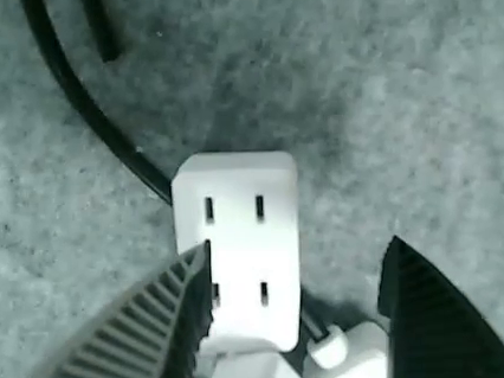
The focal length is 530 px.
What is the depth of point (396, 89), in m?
0.139
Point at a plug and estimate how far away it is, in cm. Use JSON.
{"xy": [234, 199], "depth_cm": 13.6}
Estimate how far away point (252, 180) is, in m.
0.134
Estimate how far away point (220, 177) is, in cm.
13.4
